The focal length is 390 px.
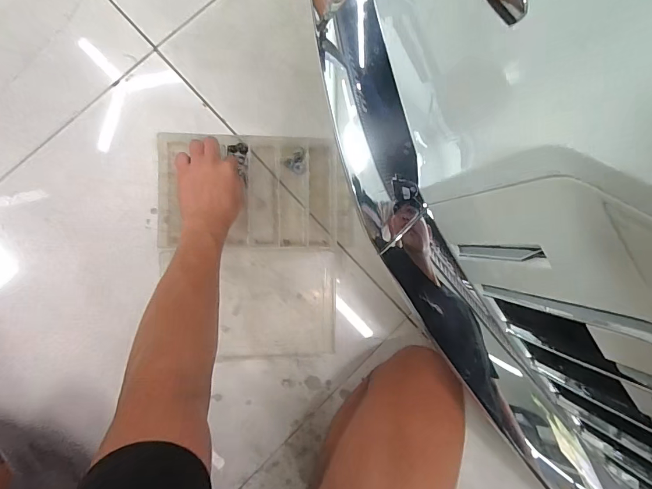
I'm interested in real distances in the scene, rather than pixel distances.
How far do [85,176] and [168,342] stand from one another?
1.362ft

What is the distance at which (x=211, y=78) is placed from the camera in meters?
0.619

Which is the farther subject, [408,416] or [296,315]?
[296,315]

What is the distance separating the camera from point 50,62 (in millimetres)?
585

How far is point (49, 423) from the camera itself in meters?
0.611

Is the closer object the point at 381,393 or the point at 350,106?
the point at 350,106

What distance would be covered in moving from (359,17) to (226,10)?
262mm

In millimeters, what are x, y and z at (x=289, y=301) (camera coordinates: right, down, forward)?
(-61, 95, 640)

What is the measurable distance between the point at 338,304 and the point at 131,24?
54.8 cm

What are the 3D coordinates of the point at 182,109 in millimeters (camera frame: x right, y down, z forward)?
(-224, -211, 604)

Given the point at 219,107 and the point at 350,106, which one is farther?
the point at 219,107

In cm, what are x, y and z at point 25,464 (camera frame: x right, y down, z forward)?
(-36.8, 27.0, 47.5)

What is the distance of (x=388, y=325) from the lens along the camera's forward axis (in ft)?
2.187

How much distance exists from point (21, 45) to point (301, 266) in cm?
52.9

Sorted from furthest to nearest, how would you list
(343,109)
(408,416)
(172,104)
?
1. (172,104)
2. (408,416)
3. (343,109)

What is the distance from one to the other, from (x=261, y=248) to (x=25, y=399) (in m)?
0.418

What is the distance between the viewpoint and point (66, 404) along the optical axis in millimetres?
616

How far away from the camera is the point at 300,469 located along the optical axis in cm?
64.1

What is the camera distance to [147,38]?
60.3cm

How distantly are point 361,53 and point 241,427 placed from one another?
22.63 inches

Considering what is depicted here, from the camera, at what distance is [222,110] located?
2.061ft

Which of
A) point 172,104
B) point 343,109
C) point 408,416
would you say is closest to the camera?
point 343,109

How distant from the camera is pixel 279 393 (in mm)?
638
